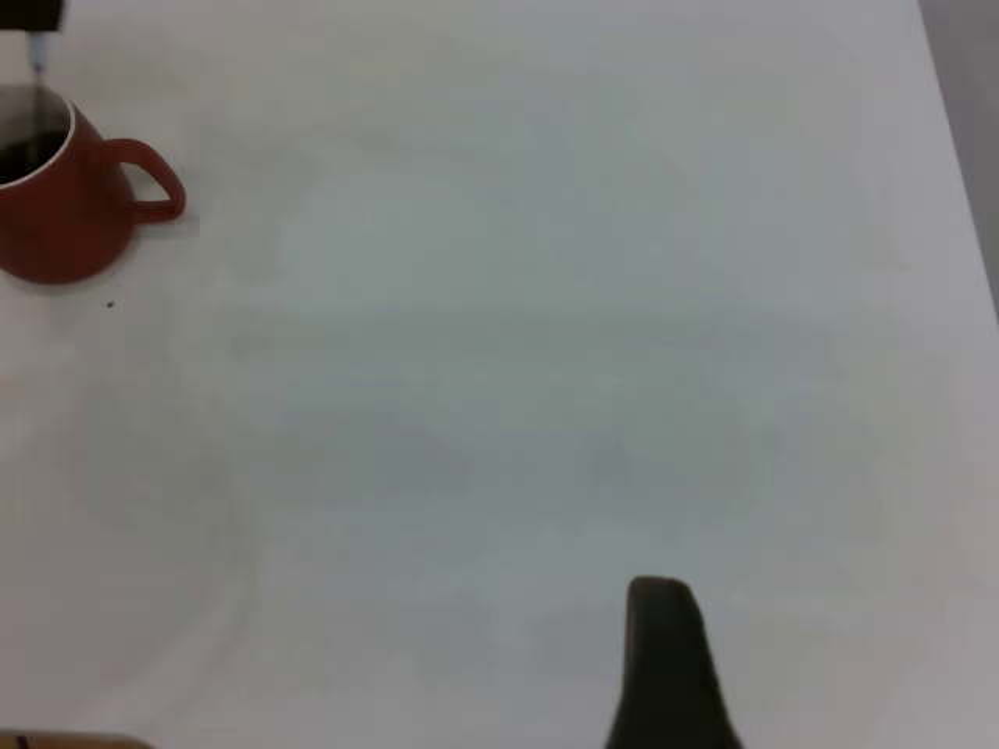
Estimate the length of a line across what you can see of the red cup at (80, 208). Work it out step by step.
True size ≈ 9.9 cm
Edges: (39, 283), (119, 140)
Size in the image = √((119 − 39)² + (283 − 140)²) = 164 px
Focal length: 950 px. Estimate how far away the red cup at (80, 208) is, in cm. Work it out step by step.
Depth = focal length × true size / size in the image = 950 × 9.9 / 164 = 57.3 cm
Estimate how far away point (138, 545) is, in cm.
49.4
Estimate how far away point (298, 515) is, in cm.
50.1
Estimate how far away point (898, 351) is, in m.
0.551
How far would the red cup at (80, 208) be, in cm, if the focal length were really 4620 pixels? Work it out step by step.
Depth = focal length × true size / size in the image = 4620 × 9.9 / 164 = 278.9 cm
